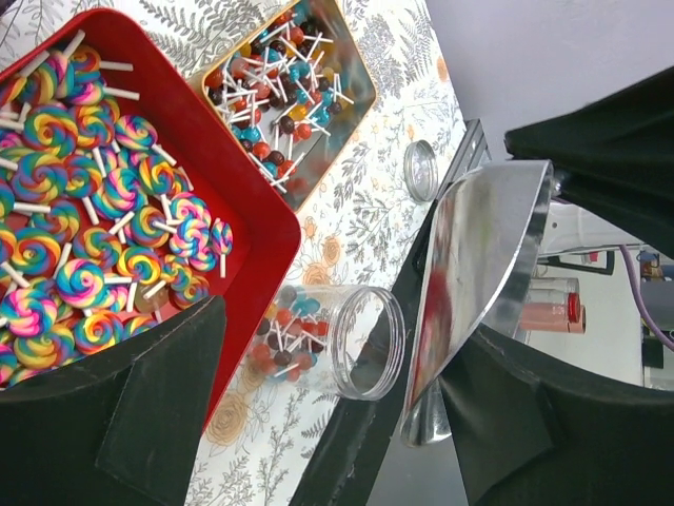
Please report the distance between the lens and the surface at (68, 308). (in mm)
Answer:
About 226 mm.
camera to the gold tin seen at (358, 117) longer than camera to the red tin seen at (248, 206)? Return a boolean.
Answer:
True
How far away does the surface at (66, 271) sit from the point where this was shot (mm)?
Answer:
About 222 mm.
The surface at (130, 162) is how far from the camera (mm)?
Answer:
About 256 mm.
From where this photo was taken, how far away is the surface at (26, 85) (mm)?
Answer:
About 208 mm.
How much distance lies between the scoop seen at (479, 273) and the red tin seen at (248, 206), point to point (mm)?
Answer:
About 220 mm.
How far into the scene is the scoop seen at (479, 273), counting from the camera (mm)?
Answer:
About 123 mm.
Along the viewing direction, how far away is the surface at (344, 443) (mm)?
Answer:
About 430 mm.
